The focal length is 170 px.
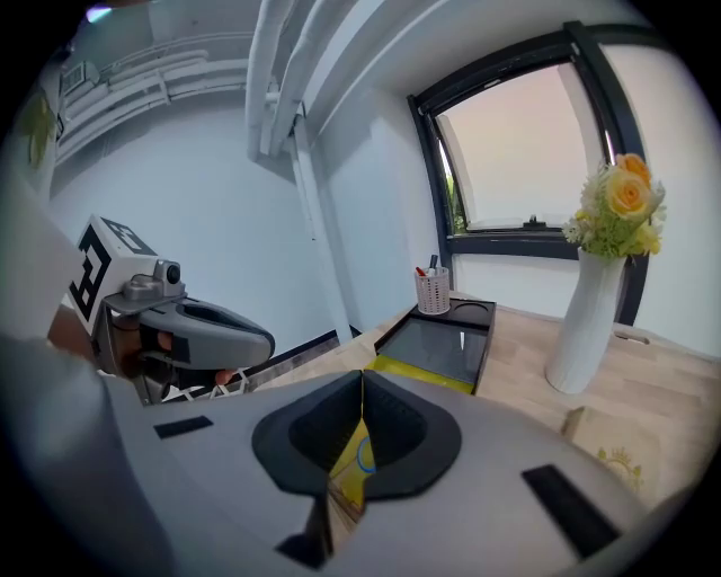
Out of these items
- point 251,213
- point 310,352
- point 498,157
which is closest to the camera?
point 498,157

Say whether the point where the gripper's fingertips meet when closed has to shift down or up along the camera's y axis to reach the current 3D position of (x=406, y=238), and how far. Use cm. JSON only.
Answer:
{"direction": "up", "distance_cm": 28.4}

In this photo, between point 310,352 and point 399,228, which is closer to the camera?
point 399,228

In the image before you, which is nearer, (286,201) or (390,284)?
(390,284)

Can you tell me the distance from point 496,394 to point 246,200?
1901 mm

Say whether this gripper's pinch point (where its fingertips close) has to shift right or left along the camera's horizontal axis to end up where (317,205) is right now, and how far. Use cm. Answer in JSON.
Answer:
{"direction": "left", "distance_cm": 32.4}

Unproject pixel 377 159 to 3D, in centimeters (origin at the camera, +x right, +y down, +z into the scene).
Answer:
(7.4, -63.5, 73.0)

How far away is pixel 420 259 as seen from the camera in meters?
0.835

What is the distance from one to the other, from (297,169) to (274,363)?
5.939 feet

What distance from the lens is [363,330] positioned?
64.95 inches

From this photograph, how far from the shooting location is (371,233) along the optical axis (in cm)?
101.0

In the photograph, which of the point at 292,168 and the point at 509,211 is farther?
the point at 292,168

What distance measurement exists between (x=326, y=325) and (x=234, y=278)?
1034 mm

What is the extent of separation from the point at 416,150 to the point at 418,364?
98.3cm

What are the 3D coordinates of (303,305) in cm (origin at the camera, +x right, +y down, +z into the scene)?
(-60.8, 19.4, 167.8)

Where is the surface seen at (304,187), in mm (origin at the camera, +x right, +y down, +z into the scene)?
(-419, -715, 1087)

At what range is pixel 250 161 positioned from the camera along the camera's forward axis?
1189 millimetres

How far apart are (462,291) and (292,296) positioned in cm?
146.2

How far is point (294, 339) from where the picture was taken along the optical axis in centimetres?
167.4

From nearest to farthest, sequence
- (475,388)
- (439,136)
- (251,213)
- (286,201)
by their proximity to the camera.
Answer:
(475,388) < (439,136) < (251,213) < (286,201)

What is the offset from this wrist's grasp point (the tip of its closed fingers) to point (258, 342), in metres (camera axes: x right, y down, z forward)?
(-0.073, -0.011, 0.008)

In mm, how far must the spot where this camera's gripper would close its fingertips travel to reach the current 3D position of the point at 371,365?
255

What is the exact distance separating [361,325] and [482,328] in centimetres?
139.3

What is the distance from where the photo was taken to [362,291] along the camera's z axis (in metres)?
1.379

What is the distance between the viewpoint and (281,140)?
1.056 m

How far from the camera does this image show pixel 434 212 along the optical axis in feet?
2.782

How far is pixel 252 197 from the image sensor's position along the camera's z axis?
1.272 metres
